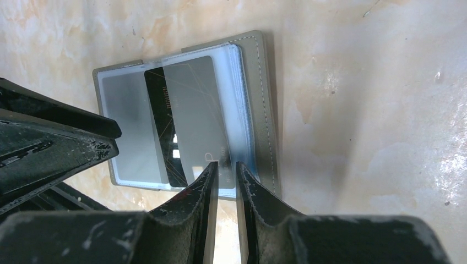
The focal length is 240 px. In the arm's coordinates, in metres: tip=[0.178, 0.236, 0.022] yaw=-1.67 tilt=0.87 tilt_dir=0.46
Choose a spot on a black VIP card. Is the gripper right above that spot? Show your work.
Black VIP card: at (182, 85)
Going straight down, the gripper lands at: (229, 165)
Error right in the image ≈ -0.032 m
Error up in the image ≈ 0.050 m
Image right, in the arm's axes = (cos(yaw), sin(yaw)) = (cos(-1.67), sin(-1.67)) = (-0.099, -0.995)
Image up, in the arm's axes = (-sin(yaw), cos(yaw)) = (0.995, -0.099)
Move = error right × image right + error up × image up = -0.032 × (-0.099, -0.995) + 0.050 × (0.995, -0.099) = (0.053, 0.027) m
Target = tip + move = (0.178, 0.236) + (0.053, 0.027) = (0.231, 0.263) m
Distance to move = √(0.053² + 0.027²) = 0.059 m
Lined up (within 0.02 m)? 0.059 ≥ 0.02, so no
